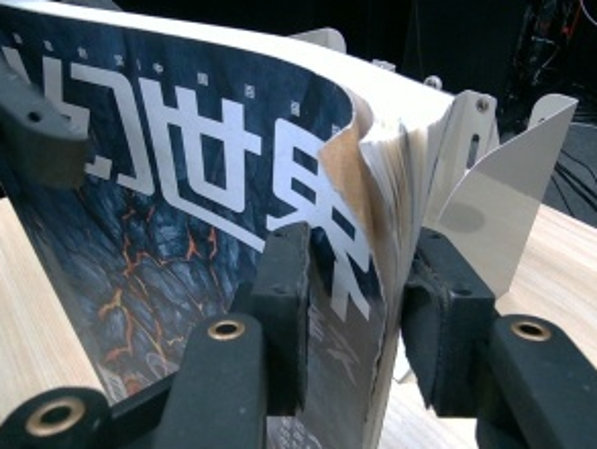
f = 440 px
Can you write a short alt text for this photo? A black robotic gripper closes around the edge of a softcover publication with large pale characters on its dark cover.
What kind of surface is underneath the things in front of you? It is a light-coloured tabletop with a wood grain look.
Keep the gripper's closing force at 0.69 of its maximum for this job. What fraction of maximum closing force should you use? 0.69 of the maximum
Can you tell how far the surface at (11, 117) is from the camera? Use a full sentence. The z-distance from the camera to the surface at (11, 117) is 11.3 cm.
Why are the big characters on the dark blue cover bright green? They aren't green; they're pale, whitish grey.
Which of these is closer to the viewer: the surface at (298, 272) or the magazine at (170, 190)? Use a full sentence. Depth-wise, of the surface at (298, 272) and the magazine at (170, 190), the nearer is the surface at (298, 272).
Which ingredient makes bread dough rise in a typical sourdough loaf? A sourdough starter with wild yeast
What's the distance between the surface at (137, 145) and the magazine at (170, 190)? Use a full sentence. The magazine at (170, 190) lies at a distance from the surface at (137, 145) of about 1.5 cm.
